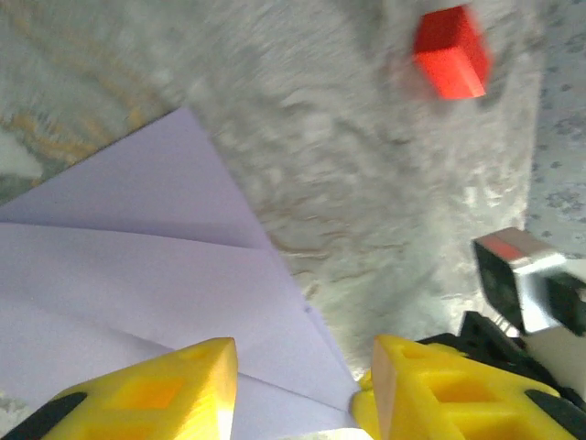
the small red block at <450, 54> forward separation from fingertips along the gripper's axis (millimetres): 178
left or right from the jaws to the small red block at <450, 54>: right
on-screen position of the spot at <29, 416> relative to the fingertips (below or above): below
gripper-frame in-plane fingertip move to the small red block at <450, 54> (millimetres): right: 93 and up: 69
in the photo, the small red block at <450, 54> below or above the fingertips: above
